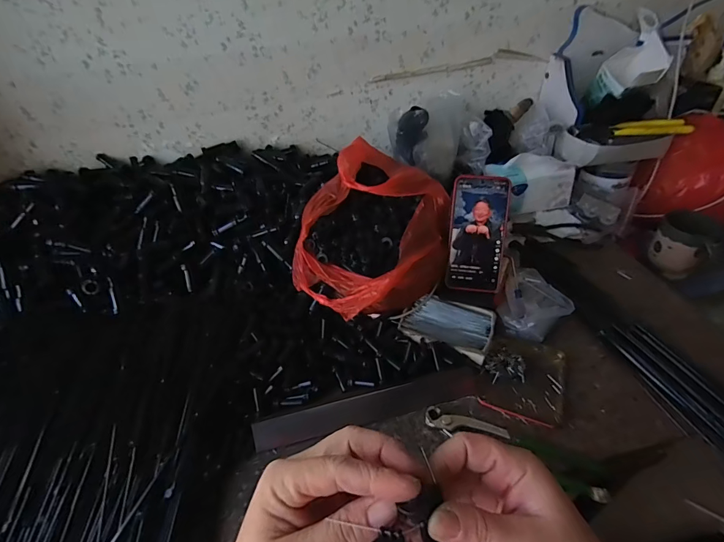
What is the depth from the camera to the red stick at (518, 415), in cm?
47.7
